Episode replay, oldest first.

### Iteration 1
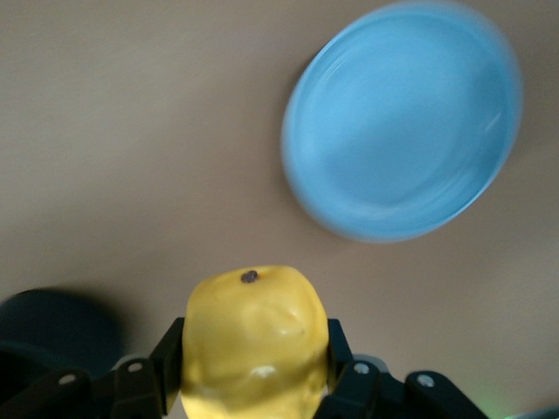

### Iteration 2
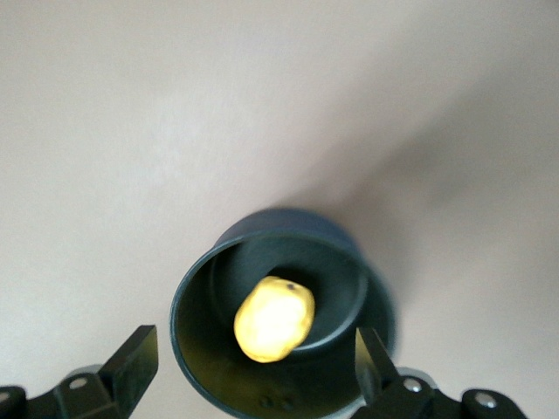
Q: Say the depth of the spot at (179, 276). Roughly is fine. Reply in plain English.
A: Estimated at 338 mm.
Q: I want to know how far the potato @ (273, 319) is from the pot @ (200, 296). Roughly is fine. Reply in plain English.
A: ~76 mm
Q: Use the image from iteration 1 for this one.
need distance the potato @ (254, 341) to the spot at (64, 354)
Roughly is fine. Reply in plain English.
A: Best guess: 282 mm.
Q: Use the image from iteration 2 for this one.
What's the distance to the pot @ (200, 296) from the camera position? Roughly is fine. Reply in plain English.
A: I'd say 307 mm.
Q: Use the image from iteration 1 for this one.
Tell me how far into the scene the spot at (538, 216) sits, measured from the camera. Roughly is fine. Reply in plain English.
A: I'd say 360 mm.
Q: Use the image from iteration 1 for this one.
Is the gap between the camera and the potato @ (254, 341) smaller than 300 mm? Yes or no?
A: Yes
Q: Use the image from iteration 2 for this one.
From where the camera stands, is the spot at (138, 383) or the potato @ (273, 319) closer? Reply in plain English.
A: It looks like the spot at (138, 383) is nearer.
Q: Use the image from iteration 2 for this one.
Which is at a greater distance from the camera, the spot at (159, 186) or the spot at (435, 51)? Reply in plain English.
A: That would be the spot at (159, 186).
